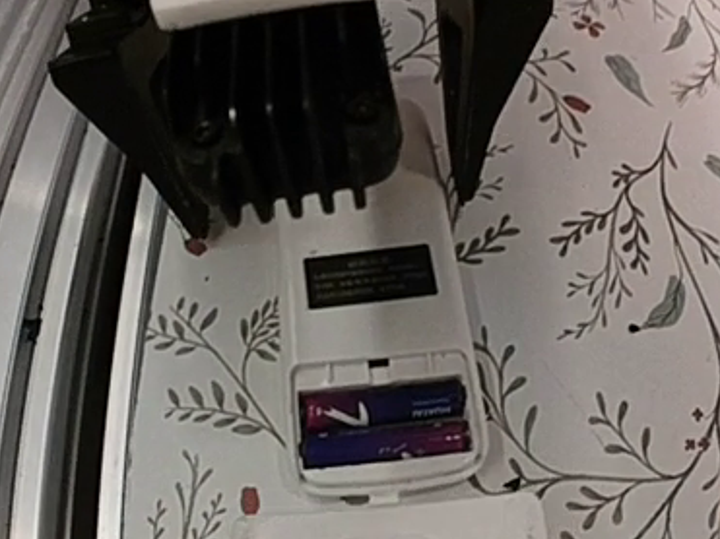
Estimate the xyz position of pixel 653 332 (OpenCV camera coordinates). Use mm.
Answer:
(94, 20, 199)

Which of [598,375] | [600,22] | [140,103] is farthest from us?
[600,22]

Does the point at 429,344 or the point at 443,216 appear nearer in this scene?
the point at 429,344

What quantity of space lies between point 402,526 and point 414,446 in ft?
0.255

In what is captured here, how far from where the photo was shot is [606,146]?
23.8 cm

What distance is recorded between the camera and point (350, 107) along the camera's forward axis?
0.301 ft

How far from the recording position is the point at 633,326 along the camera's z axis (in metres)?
0.200

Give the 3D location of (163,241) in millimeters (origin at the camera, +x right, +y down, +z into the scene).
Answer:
(-67, -10, 221)

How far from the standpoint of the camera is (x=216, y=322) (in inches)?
8.05

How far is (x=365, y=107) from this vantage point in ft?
0.302

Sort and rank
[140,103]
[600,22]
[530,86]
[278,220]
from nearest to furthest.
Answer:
[140,103] → [278,220] → [530,86] → [600,22]

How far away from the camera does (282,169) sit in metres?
0.098

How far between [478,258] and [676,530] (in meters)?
0.106

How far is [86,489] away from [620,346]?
17.2 cm

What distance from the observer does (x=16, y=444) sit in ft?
0.607

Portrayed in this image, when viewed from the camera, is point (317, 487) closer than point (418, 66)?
Yes

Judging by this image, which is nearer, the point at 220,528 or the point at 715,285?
the point at 220,528

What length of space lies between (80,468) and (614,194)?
203 mm

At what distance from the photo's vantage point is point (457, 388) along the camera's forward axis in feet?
0.583

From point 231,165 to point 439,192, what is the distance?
0.118 metres

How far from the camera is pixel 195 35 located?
0.099 m

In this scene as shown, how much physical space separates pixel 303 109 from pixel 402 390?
0.103 meters

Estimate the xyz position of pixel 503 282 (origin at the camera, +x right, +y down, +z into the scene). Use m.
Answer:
(0.046, 0.004, 0.210)
